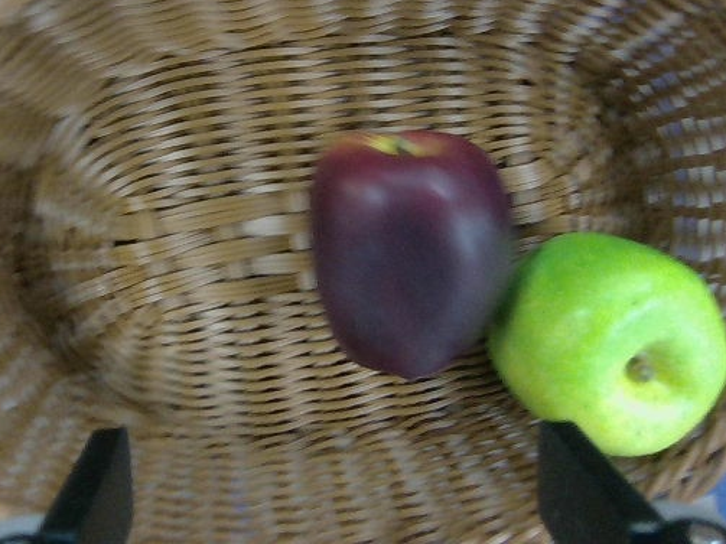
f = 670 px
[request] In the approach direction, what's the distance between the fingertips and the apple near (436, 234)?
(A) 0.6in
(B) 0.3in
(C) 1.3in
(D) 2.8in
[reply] (D)
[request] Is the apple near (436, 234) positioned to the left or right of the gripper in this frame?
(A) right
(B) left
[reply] (A)
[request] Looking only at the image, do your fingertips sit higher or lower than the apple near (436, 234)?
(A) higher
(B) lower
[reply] (B)
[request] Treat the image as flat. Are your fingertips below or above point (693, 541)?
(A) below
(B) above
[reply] (B)
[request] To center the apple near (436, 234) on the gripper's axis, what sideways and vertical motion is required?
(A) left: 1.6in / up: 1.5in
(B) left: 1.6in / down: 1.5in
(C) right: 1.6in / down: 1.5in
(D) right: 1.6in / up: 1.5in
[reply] (D)
